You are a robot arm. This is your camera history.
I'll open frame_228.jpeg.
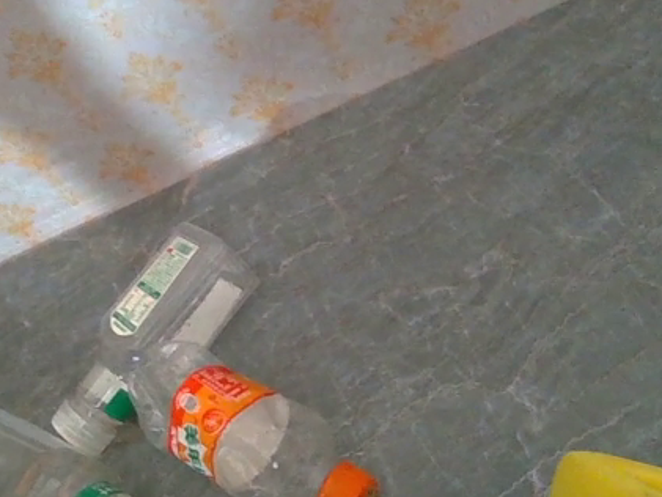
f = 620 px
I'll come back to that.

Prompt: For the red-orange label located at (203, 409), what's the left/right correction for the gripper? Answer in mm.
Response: 21 left

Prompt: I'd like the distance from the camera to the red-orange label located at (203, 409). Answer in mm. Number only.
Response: 328

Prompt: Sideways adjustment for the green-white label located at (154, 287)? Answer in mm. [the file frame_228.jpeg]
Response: 58 left

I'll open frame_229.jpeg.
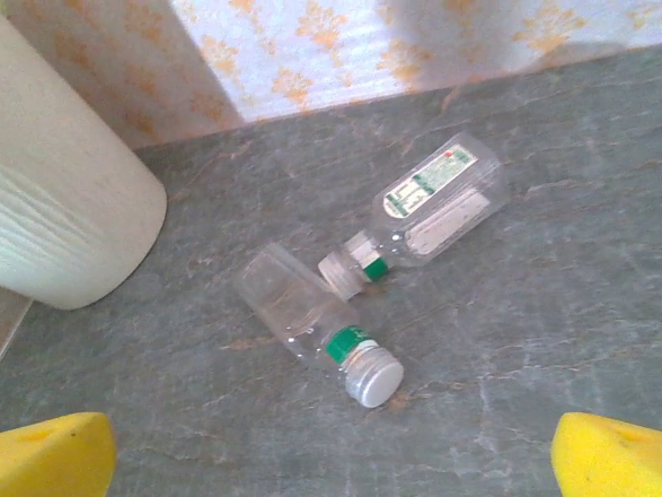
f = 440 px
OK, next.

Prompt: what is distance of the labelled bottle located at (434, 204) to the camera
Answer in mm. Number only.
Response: 332

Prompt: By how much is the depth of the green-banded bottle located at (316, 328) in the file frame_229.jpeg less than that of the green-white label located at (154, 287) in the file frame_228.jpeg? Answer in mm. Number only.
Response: 76

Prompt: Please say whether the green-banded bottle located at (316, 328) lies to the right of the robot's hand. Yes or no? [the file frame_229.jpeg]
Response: No

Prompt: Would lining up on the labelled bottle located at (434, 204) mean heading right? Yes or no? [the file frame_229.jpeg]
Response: Yes

